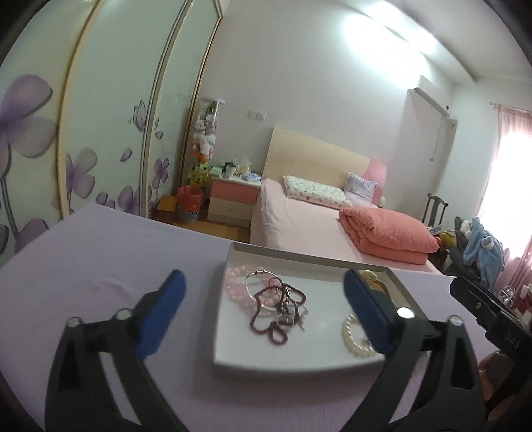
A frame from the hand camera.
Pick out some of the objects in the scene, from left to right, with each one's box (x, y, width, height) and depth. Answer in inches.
red trash bin: [177, 186, 27, 35]; 69.1 in
pink nightstand: [207, 176, 54, 51]; 75.6 in
white shallow box: [213, 243, 213, 130]; 8.1 in
pink bead bracelet: [224, 265, 57, 46]; 10.5 in
bed: [251, 128, 190, 146]; 51.4 in
floral pillow: [283, 176, 69, 33]; 70.9 in
folded pink quilt: [339, 206, 100, 59]; 43.2 in
silver bangle: [341, 313, 36, 44]; 8.1 in
dark wooden chair: [422, 193, 27, 33]; 76.4 in

